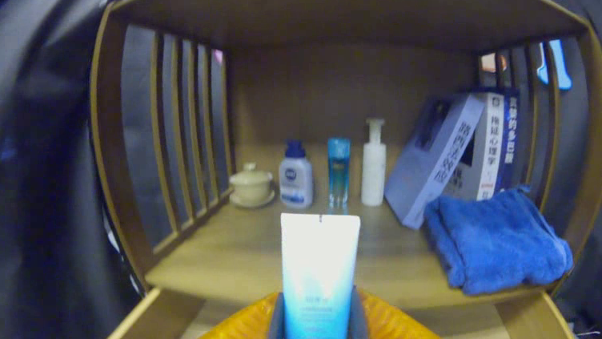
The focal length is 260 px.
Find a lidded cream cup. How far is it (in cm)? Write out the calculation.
Pixel: (252, 184)
Opposite edges: (230, 185), (274, 185)
Apparent size = 274 − 230 = 44 px
Real size ≈ 8.3 cm
Depth = focal length × real size ÷ apparent size = 260 × 8.3 ÷ 44 = 49.0 cm
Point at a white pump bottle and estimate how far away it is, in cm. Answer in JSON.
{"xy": [373, 163], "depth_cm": 46.6}
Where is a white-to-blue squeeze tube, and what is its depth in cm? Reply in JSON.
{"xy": [317, 295], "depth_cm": 12.0}
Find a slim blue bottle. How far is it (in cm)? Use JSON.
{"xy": [339, 172], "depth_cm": 46.7}
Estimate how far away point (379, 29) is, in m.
0.349
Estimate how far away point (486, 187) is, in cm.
35.3
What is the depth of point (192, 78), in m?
0.343
